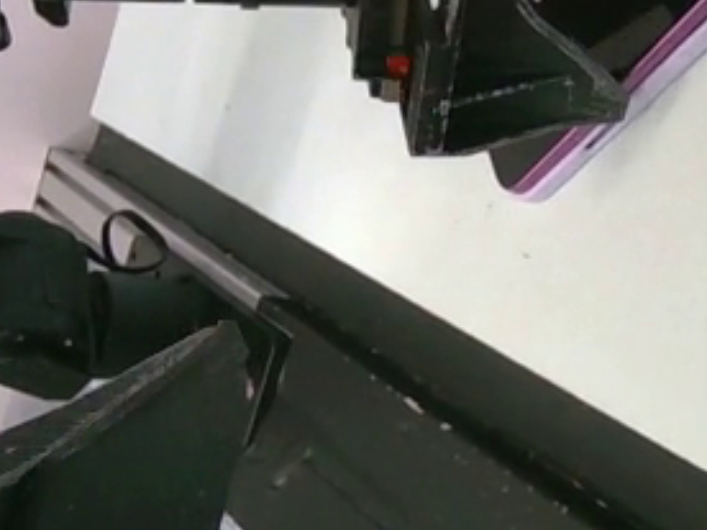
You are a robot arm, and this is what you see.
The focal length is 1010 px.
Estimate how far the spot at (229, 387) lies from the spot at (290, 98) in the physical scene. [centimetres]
46.8 cm
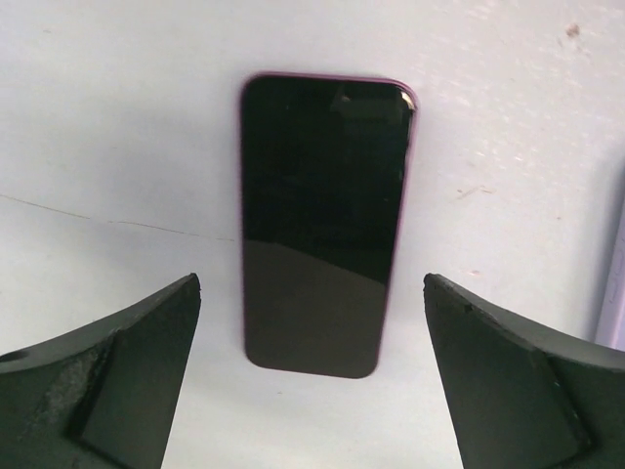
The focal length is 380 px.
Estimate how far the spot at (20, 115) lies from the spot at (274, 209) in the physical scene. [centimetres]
12.4 cm
